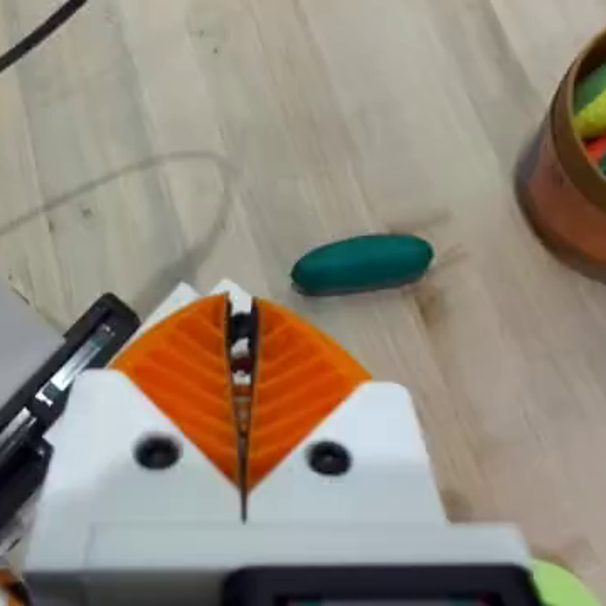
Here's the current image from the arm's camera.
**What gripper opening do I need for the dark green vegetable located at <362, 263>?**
38 mm wide.

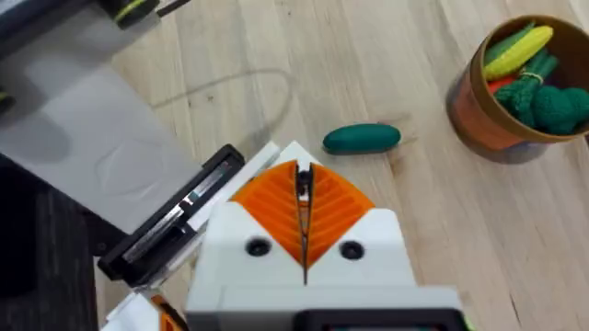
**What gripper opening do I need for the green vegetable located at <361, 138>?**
36 mm wide.

